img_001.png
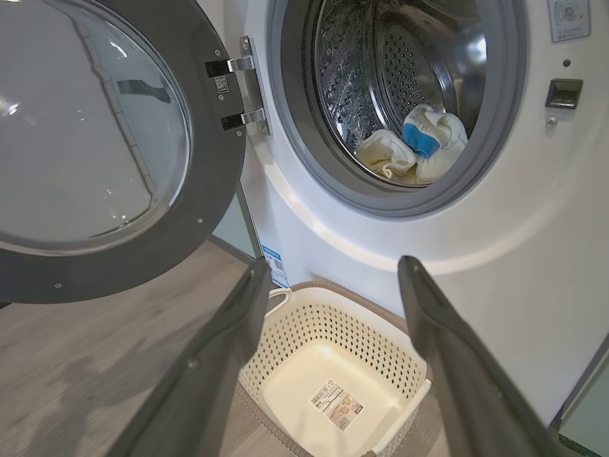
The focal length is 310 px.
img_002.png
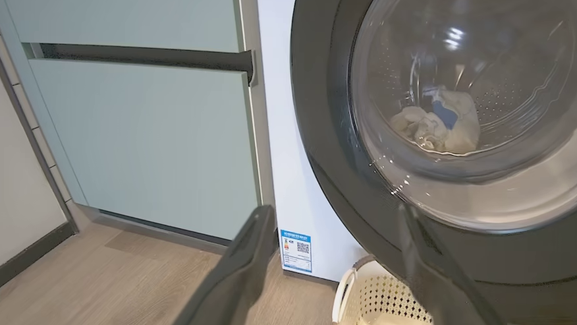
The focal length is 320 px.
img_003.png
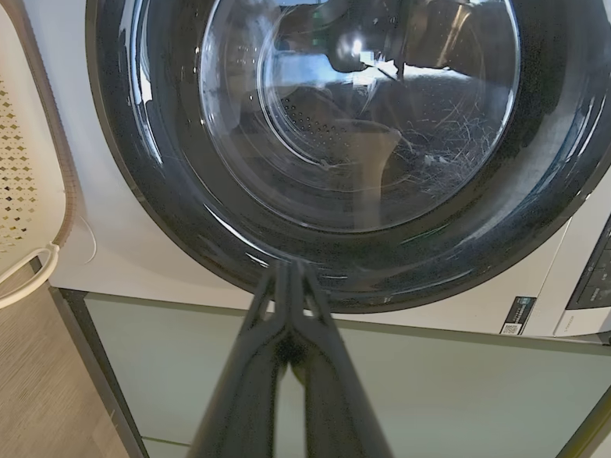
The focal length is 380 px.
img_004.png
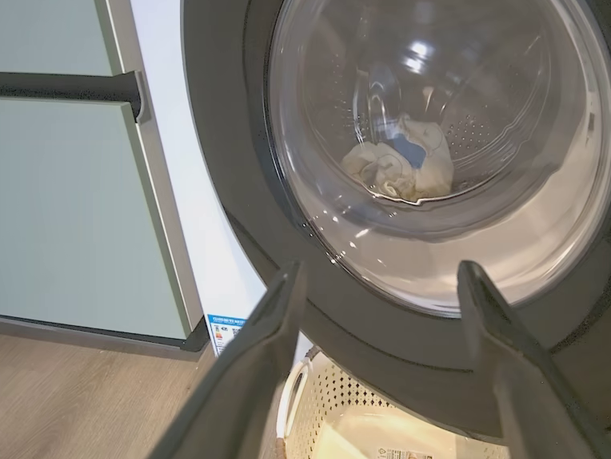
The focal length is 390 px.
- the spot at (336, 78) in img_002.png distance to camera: 45.4 cm.
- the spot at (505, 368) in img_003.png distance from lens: 52.5 cm.
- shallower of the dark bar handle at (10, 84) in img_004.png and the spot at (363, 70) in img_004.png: The spot at (363, 70) in img_004.png.
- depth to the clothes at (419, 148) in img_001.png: 49.5 cm.
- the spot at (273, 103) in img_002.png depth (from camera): 52.6 cm.
